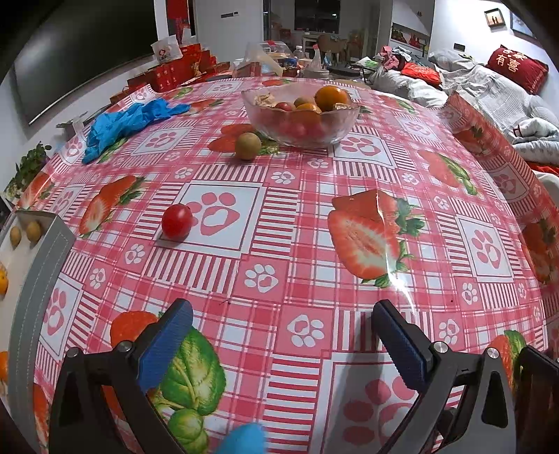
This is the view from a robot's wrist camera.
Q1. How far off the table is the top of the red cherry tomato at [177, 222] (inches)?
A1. Around 0.8 in

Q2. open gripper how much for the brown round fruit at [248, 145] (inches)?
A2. Around 1.0 in

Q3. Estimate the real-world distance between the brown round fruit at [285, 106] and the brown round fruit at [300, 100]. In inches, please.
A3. Around 1.9 in

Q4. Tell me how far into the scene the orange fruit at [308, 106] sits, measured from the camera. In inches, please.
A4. Around 7.7 in

